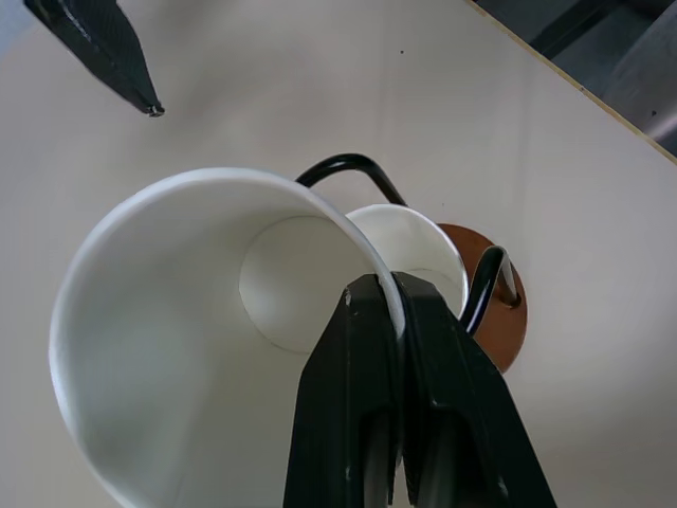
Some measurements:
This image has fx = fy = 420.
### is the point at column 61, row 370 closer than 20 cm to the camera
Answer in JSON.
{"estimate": true}

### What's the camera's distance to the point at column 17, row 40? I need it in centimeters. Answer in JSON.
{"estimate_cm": 45.3}

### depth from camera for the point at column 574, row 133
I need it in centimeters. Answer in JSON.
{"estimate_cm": 23.9}

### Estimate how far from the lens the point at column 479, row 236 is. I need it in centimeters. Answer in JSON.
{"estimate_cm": 24.4}

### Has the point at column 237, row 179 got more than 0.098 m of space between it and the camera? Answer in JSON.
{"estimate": false}

